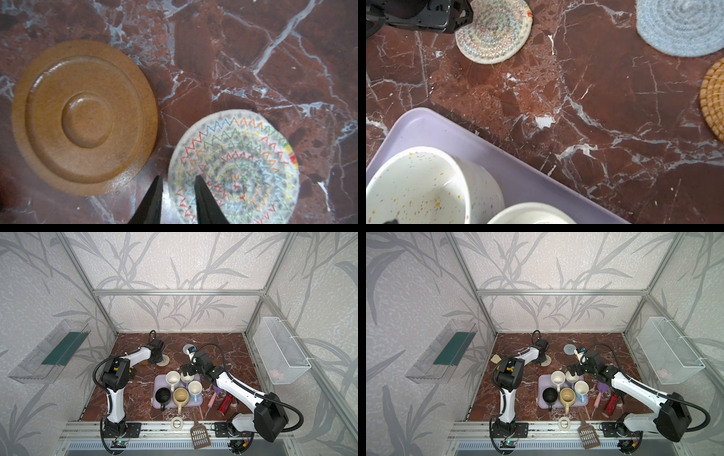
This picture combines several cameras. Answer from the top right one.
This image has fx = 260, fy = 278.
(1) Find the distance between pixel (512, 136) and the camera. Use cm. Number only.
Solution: 29.1
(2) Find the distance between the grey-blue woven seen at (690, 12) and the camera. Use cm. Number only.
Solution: 29.2
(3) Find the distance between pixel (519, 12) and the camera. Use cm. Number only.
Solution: 33.2
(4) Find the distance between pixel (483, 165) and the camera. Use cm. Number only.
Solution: 28.4
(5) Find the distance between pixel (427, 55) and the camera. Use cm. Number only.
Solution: 34.6
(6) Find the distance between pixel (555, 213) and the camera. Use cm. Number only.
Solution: 18.0
